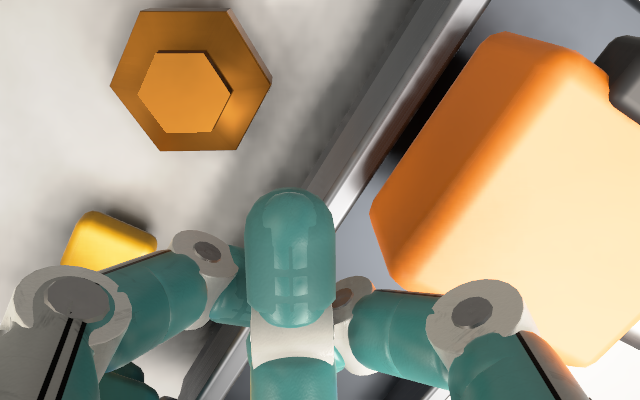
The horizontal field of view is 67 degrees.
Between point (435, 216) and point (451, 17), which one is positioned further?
point (451, 17)

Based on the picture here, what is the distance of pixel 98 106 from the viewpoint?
0.222 metres

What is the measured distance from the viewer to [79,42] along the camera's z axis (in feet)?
0.688

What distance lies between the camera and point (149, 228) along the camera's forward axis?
0.824ft

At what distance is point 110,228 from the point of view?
0.741 ft

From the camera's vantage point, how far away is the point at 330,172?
19.4cm

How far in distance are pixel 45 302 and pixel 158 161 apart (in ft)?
0.563

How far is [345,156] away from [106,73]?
0.117 metres

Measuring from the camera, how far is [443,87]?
192 millimetres

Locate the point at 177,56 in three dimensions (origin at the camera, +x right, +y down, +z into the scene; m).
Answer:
(-0.054, -0.055, 0.183)

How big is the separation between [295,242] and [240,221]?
0.556 ft

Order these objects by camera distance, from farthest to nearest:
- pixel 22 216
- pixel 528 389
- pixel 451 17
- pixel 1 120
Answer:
pixel 22 216
pixel 1 120
pixel 451 17
pixel 528 389

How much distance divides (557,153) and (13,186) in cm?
24.0

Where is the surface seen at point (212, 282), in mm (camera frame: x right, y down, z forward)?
(-23, 17, 102)

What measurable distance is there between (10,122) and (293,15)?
5.50 inches

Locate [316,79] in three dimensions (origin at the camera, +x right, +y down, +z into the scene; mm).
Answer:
(-2, -56, 224)

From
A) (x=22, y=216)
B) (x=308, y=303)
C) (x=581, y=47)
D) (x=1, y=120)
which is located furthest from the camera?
(x=22, y=216)

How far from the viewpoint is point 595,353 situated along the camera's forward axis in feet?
0.512

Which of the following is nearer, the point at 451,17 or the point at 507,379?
the point at 507,379

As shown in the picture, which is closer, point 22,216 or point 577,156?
point 577,156

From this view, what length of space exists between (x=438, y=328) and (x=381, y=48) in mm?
164

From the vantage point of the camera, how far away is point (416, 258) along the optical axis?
13.7 cm

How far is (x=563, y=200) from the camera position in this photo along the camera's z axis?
0.428 ft
